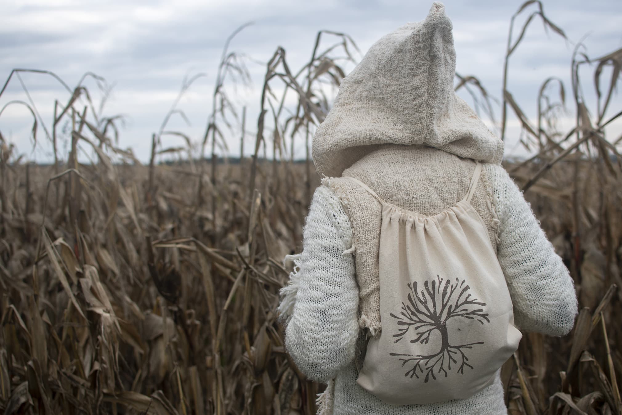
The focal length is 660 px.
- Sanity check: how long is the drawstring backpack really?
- 0.44 m
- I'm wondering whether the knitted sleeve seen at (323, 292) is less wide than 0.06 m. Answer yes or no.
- No
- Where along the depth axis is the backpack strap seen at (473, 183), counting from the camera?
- 1.29 m
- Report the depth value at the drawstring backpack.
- 1.18 m
